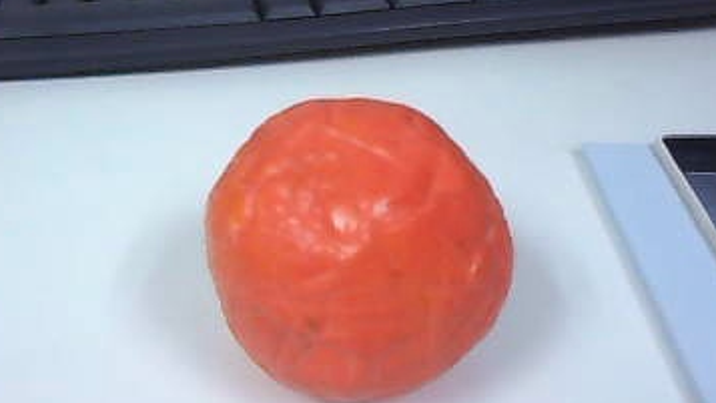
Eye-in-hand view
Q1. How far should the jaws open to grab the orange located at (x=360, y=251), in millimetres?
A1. Approximately 70 millimetres

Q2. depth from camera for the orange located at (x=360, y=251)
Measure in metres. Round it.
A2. Approximately 0.20 metres

